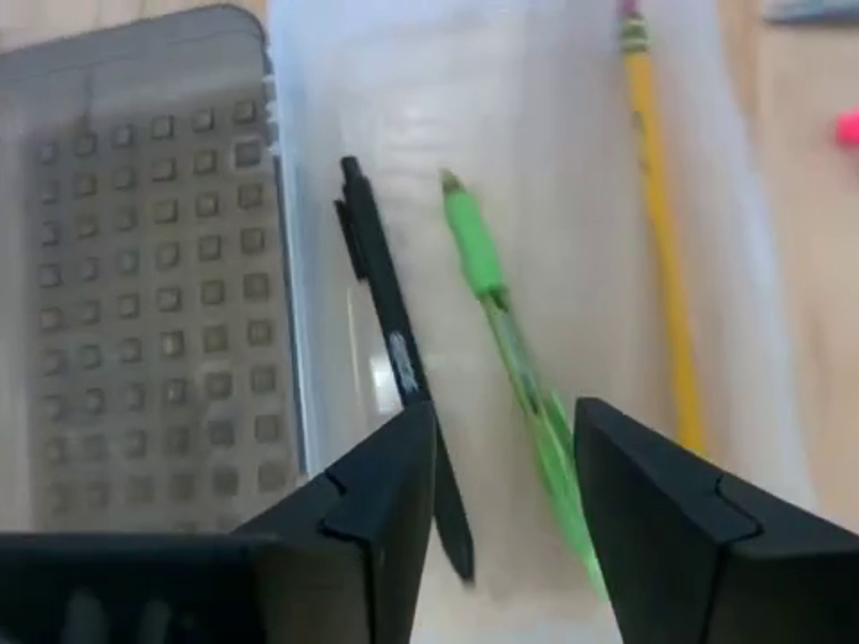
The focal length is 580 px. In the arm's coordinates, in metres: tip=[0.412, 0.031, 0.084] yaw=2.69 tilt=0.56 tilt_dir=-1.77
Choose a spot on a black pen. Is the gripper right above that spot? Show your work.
Black pen: pixel (398, 349)
Going straight down, the gripper lands at: (525, 434)
Offset right in the image ≈ -0.039 m
Offset up in the image ≈ 0.026 m
Image right, in the arm's axes = (cos(yaw), sin(yaw)) = (cos(2.69), sin(2.69)) = (-0.900, 0.436)
Image up, in the arm's axes = (-sin(yaw), cos(yaw)) = (-0.436, -0.900)
Move = offset right × image right + offset up × image up = -0.039 × (-0.900, 0.436) + 0.026 × (-0.436, -0.900) = (0.024, -0.040) m
New position = tip + move = (0.412, 0.031) + (0.024, -0.040) = (0.436, -0.009) m
Length of the move = √(0.024² + (-0.040)²) = 0.047 m
Lined up (within 0.02 m)? 0.047 ≥ 0.02, so no
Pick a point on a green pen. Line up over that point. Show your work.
Green pen: pixel (503, 349)
Going straight down, the gripper lands at: (525, 434)
Offset right in the image ≈ -0.006 m
Offset up in the image ≈ 0.026 m
Image right, in the arm's axes = (cos(yaw), sin(yaw)) = (cos(2.69), sin(2.69)) = (-0.900, 0.436)
Image up, in the arm's axes = (-sin(yaw), cos(yaw)) = (-0.436, -0.900)
Move = offset right × image right + offset up × image up = -0.006 × (-0.900, 0.436) + 0.026 × (-0.436, -0.900) = (-0.006, -0.026) m
New position = tip + move = (0.412, 0.031) + (-0.006, -0.026) = (0.406, 0.005) m
Length of the move = √((-0.006)² + (-0.026)²) = 0.027 m
Lined up before moving (within 0.02 m)? 0.027 ≥ 0.02, so no
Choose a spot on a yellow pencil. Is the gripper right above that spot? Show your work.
Yellow pencil: pixel (655, 213)
Going straight down, the gripper lands at: (525, 434)
Offset right in the image ≈ 0.043 m
Offset up in the image ≈ 0.069 m
Image right, in the arm's axes = (cos(yaw), sin(yaw)) = (cos(2.69), sin(2.69)) = (-0.900, 0.436)
Image up, in the arm's axes = (-sin(yaw), cos(yaw)) = (-0.436, -0.900)
Move = offset right × image right + offset up × image up = 0.043 × (-0.900, 0.436) + 0.069 × (-0.436, -0.900) = (-0.069, -0.043) m
New position = tip + move = (0.412, 0.031) + (-0.069, -0.043) = (0.343, -0.012) m
Length of the move = √((-0.069)² + (-0.043)²) = 0.081 m
Lined up (within 0.02 m)? 0.081 ≥ 0.02, so no
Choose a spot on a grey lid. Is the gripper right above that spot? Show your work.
Grey lid: pixel (129, 251)
Going straight down, the gripper lands at: (525, 434)
Offset right in the image ≈ -0.146 m
Offset up in the image ≈ 0.068 m
Image right, in the arm's axes = (cos(yaw), sin(yaw)) = (cos(2.69), sin(2.69)) = (-0.900, 0.436)
Image up, in the arm's axes = (-sin(yaw), cos(yaw)) = (-0.436, -0.900)
Move = offset right × image right + offset up × image up = -0.146 × (-0.900, 0.436) + 0.068 × (-0.436, -0.900) = (0.102, -0.125) m
New position = tip + move = (0.412, 0.031) + (0.102, -0.125) = (0.514, -0.094) m
Length of the move = √(0.102² + (-0.125)²) = 0.161 m
Lined up (within 0.02 m)? 0.161 ≥ 0.02, so no
